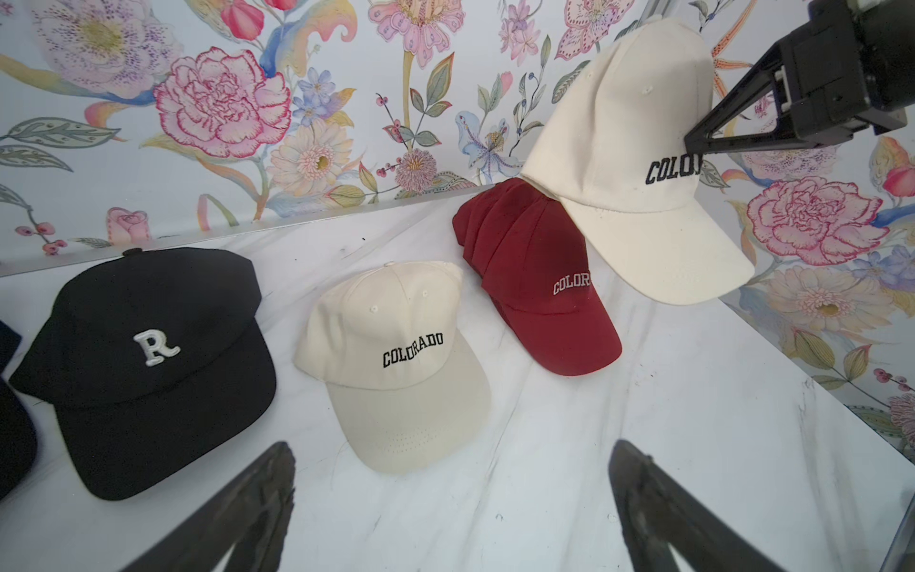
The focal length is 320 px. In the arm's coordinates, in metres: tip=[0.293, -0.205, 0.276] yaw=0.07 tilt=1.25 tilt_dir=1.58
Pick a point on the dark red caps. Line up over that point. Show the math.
Dark red caps: pixel (534, 278)
Spot straight below the gripper: (400, 561)
Offset right in the image ≈ 0.143 m
Offset up in the image ≈ 0.268 m
Image right, in the arm's axes = (cos(yaw), sin(yaw)) = (cos(0.07), sin(0.07)) = (0.998, 0.070)
Image up, in the arm's axes = (-sin(yaw), cos(yaw)) = (-0.070, 0.998)
Move = offset right × image right + offset up × image up = 0.143 × (0.998, 0.070) + 0.268 × (-0.070, 0.998) = (0.124, 0.277) m
Target = tip + move = (0.293, -0.205) + (0.124, 0.277) = (0.417, 0.072) m
Length of the move = √(0.124² + 0.277²) = 0.303 m
Lined up to begin with (within 0.02 m)? 0.303 ≥ 0.02, so no
